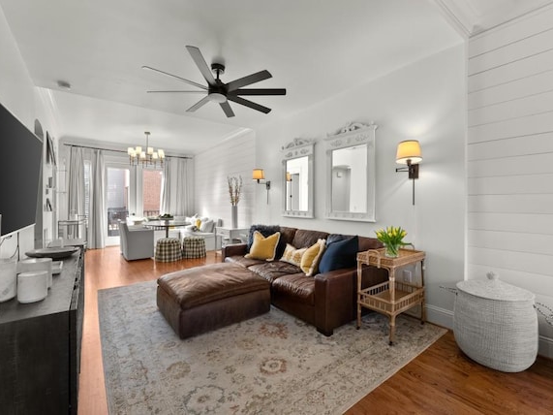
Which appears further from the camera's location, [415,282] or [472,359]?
[415,282]

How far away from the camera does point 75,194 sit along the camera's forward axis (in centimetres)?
724

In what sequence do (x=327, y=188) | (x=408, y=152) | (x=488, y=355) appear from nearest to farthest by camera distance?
(x=488, y=355), (x=408, y=152), (x=327, y=188)

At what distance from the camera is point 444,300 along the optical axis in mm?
2762

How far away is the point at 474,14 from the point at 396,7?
833 millimetres

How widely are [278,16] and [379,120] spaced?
5.69 feet

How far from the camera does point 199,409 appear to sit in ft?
5.59

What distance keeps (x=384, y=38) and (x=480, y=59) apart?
92 cm

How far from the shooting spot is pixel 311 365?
2.14 metres

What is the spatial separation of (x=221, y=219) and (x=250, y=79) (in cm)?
509

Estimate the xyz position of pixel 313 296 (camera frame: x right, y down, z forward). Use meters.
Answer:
(0.37, 0.89, 2.70)

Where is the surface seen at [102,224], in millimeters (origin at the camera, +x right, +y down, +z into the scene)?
(-4766, 464, 7542)

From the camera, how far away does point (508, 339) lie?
6.42ft

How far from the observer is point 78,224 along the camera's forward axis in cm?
671

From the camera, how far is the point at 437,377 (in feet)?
6.46

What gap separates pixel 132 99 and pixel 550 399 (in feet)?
17.8

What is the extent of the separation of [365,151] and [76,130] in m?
6.50

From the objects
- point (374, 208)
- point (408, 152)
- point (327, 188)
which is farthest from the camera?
point (327, 188)

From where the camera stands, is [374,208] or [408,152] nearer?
[408,152]

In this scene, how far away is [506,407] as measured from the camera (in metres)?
1.66

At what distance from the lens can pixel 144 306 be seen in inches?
132

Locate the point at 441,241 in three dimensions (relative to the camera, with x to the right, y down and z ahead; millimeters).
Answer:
(1729, 360, 2780)

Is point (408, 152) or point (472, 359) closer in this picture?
point (472, 359)
